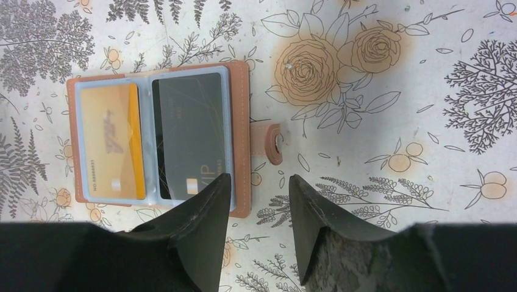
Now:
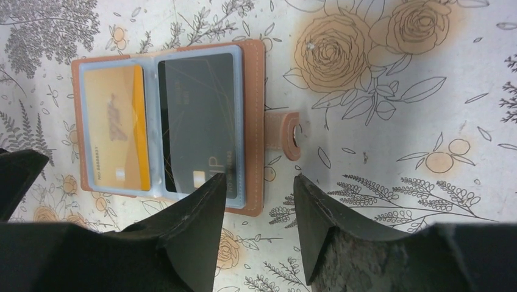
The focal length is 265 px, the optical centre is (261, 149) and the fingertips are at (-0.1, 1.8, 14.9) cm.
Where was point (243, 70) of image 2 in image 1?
[230, 87]
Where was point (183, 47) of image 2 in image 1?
[175, 67]
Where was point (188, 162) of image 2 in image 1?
[182, 170]
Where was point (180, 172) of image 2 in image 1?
[174, 180]
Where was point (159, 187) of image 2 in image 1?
[154, 195]
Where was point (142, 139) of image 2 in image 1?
[137, 151]
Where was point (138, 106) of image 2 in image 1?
[133, 121]
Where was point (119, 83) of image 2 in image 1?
[115, 100]
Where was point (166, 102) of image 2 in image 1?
[160, 117]
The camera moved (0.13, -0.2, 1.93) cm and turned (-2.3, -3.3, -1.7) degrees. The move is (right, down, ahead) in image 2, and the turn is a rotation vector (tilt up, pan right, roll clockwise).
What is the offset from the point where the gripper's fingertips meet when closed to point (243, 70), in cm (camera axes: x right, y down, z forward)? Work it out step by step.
Same point in image 1: (230, 87)
Lens distortion: small
Corrected for the turn = (230, 87) rotated by (2.3, 3.3, 1.7) degrees = (247, 75)
Disparity in y = 75 − 70 = 5 px, too small to triangulate
Estimated depth ≈ 15.1 cm
Right of the camera = (x − centre x) × depth / focal length = (243 − 261) × 15.1 / 265 = -1.0 cm
Down from the camera = (y − centre y) × depth / focal length = (70 − 149) × 15.1 / 265 = -4.5 cm
Offset = (right, down, depth) − fingertips = (-1.0, -4.5, 15.1) − (-0.1, 1.8, 14.9) = (-0.9, -6.3, 0.2) cm
If I closed now, would that point be between the fingertips? no
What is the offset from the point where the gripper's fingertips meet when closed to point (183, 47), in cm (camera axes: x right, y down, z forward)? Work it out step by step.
Same point in image 1: (175, 67)
Lens distortion: small
Corrected for the turn = (175, 67) rotated by (2.3, 3.3, 1.7) degrees = (193, 54)
Disparity in x = 193 − 183 = 10 px
Pixels from centre = 193 − 261 = -68 px
Depth = (focal length × move right − pixels from centre × move ahead) / disparity = (265 × 0.13 − (-68) × 1.93) / 10 = (34.45 − (-131.24)) / 10 = 165.69 / 10 = 16.6 cm
Right of the camera = (x − centre x) × depth / focal length = (183 − 261) × 16.6 / 265 = -4.9 cm
Down from the camera = (y − centre y) × depth / focal length = (47 − 149) × 16.6 / 265 = -6.4 cm
Offset = (right, down, depth) − fingertips = (-4.9, -6.4, 16.6) − (-0.1, 1.8, 14.9) = (-4.8, -8.2, 1.7) cm
If I closed now, would that point be between the fingertips? no
